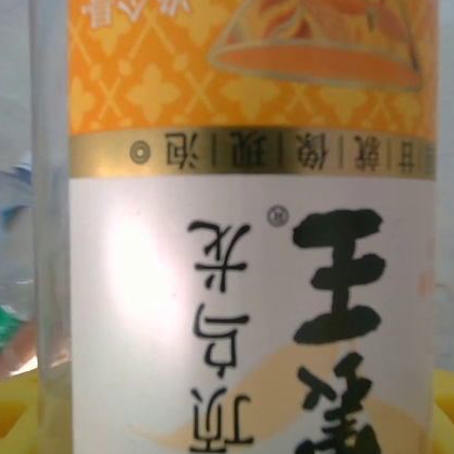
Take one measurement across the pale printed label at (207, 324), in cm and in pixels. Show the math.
Actual size ≈ 5.0 cm
Edges: (72, 324), (430, 324)
Apparent size = 430 - 72 = 358 px
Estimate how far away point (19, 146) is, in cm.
42.5
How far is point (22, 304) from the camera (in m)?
0.28
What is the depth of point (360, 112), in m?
0.05
